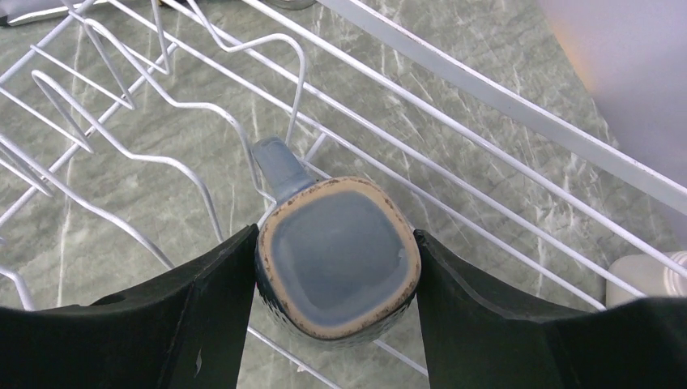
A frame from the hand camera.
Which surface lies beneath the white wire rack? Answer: A grey marbled surface
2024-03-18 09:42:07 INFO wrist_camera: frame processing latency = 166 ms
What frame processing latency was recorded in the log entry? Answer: The recorded frame processing latency was 166 ms.
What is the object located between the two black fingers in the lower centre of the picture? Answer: It is an upside-down mug.
Hey, how wide's the mug seen at 338,257? (Unit: centimetres) Number only. Answer: 5.1
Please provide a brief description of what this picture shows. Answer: Two black gripper fingers hold an upside-down blue-grey mug over a white wire rack on a grey marbled surface.
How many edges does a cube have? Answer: A cube has twelve edges.
